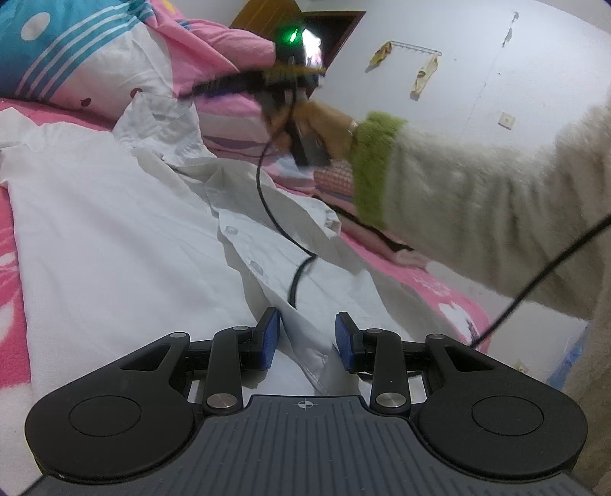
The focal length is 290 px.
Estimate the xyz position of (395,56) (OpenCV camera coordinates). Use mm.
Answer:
(584, -1319, 1529)

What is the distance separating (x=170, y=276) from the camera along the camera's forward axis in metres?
0.14

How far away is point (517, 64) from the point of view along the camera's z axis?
3.395 ft

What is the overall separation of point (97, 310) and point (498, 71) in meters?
1.88

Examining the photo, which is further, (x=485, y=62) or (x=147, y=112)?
(x=485, y=62)

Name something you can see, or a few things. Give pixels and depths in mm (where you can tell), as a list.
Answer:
- white button shirt [114, 236]: 138 mm
- green cuff [375, 168]

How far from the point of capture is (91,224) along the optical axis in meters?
0.13

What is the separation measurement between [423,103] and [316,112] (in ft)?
4.83

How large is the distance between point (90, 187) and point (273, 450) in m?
0.22

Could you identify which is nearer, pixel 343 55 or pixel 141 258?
pixel 141 258

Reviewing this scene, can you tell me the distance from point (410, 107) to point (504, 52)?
0.76 meters

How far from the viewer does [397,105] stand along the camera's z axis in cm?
150.6

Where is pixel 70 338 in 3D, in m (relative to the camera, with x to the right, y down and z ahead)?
(-0.083, 0.030, 0.072)

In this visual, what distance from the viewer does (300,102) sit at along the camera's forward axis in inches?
11.54

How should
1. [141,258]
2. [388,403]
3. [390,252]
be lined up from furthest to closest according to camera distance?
[390,252] > [141,258] > [388,403]

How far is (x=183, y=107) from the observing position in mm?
396

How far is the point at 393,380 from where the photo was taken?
7.0cm

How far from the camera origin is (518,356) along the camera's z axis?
1.04 m
